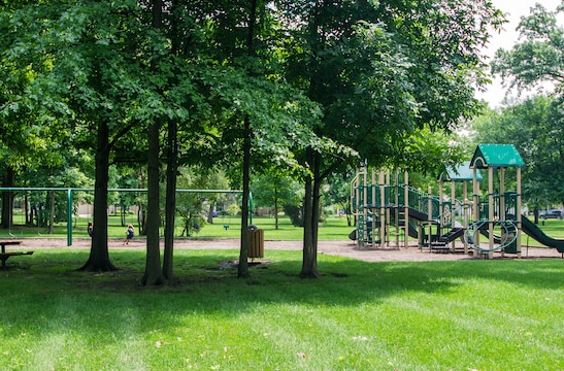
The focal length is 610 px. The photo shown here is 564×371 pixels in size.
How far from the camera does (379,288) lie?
11.1 metres

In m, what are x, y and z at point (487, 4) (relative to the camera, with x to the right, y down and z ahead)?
(4.61, -4.07, 13.82)

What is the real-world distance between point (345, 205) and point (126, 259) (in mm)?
39132

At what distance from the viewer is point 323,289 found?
10925 mm

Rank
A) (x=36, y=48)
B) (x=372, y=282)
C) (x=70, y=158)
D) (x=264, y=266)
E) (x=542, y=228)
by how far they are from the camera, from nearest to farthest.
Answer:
(x=36, y=48) → (x=372, y=282) → (x=264, y=266) → (x=70, y=158) → (x=542, y=228)

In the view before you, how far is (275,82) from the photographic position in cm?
1084

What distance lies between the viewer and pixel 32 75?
9.88 m

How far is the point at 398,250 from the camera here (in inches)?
883

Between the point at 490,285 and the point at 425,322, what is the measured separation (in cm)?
408

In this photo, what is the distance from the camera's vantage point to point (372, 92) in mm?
11043

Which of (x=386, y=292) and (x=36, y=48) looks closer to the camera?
(x=36, y=48)

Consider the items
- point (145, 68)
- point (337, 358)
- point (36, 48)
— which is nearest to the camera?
point (337, 358)

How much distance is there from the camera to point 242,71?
10.4 meters

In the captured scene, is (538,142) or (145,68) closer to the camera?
(145,68)

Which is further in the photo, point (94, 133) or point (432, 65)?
point (94, 133)

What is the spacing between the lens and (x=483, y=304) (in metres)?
9.20

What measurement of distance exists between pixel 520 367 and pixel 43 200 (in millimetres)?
35568

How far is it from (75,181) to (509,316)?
1141 inches

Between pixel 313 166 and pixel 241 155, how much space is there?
1.61 m

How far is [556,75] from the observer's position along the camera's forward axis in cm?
4503

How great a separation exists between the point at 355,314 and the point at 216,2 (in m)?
7.01

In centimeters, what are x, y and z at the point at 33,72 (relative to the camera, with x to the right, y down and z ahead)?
(-393, -179, 968)

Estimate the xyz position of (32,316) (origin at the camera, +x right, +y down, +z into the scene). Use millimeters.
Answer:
(-3275, 1725, 8026)
